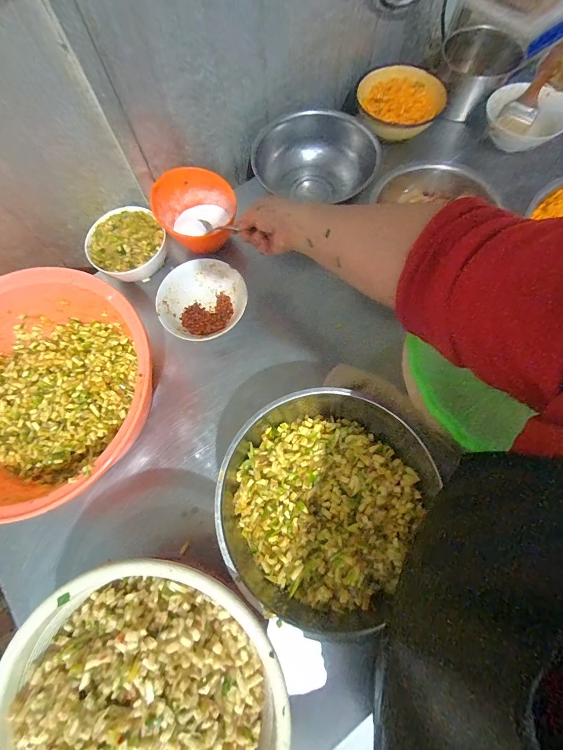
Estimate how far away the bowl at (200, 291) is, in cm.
54.8
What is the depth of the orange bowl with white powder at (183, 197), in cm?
56.2
